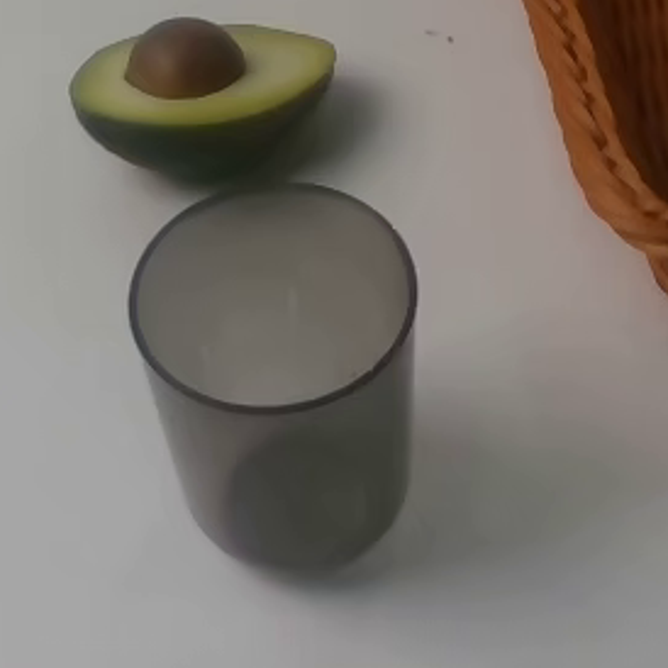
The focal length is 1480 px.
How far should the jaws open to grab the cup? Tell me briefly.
Around 5.4 centimetres across.
